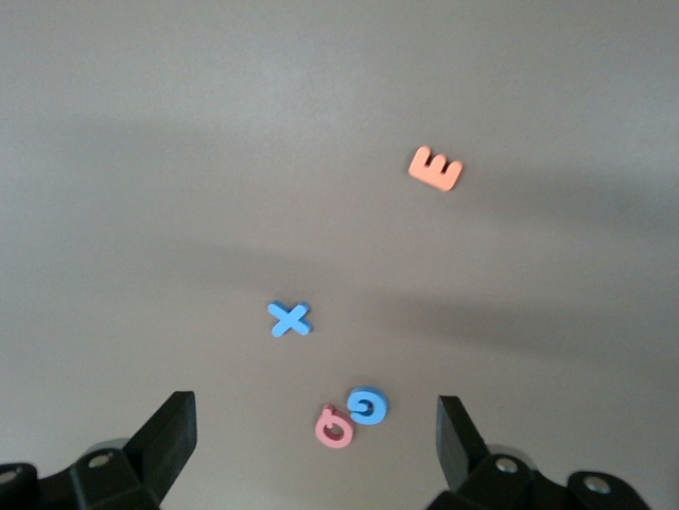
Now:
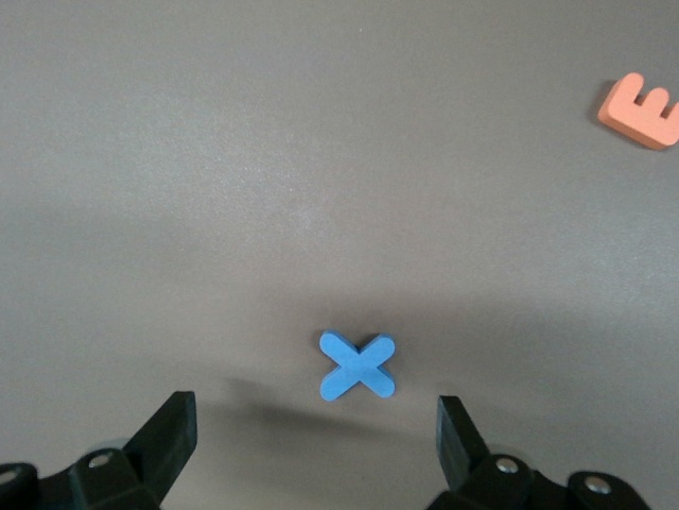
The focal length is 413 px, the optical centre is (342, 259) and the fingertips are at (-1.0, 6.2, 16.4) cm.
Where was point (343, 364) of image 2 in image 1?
[281, 319]
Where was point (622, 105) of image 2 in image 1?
[417, 167]
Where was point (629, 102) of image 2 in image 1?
[422, 165]
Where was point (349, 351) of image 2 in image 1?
[283, 312]
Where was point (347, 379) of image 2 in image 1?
[284, 327]
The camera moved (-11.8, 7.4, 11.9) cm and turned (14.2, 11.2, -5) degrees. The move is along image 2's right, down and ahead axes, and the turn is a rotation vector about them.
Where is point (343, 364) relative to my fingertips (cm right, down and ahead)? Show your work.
Match in image 1: (281, 319)
Lens distortion: small
With the camera's turn undone = (281, 319) rotated by (-14.2, -11.2, 5) degrees = (176, 426)
Disparity in x = 176 - 343 = -167 px
Pixels from centre = 176 - 342 = -166 px
Depth = (focal length · move right - pixels from centre · move ahead) / disparity = (413 · (-11.8) - (-166) · 11.9) / (-167) = (-4873.4 - (-1975.4)) / (-167) = -2898 / (-167) = 17.4 cm
Right of the camera = (x - centre x) · depth / focal length = (343 - 342) · 17.4 / 413 = 0.0 cm
Down from the camera = (y - centre y) · depth / focal length = (364 - 259) · 17.4 / 413 = 4.4 cm
From the fingertips = (right, down, depth) - fingertips = (0.0, 4.4, 17.4) - (-1.0, 6.2, 16.4) = (1.0, -1.8, 1.0) cm
Between the fingers? maybe
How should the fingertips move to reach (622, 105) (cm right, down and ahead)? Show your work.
Match in image 1: (417, 167)
Lens distortion: small
With the camera's turn undone = (417, 167) rotated by (-14.2, -11.2, 5) degrees = (337, 275)
Disparity in x = 337 - 622 = -285 px
Pixels from centre = 337 - 342 = -5 px
Depth = (focal length · move right - pixels from centre · move ahead) / disparity = (413 · (-11.8) - (-5) · 11.9) / (-285) = (-4873.4 - (-59.5)) / (-285) = -4813.9 / (-285) = 16.9 cm
Right of the camera ≈ 11.6 cm
Down from the camera ≈ -6.4 cm
From the fingertips = (right, down, depth) - fingertips = (11.6, -6.4, 16.9) - (-1.0, 6.2, 16.4) = (12.6, -12.6, 0.5) cm
Between the fingers? no
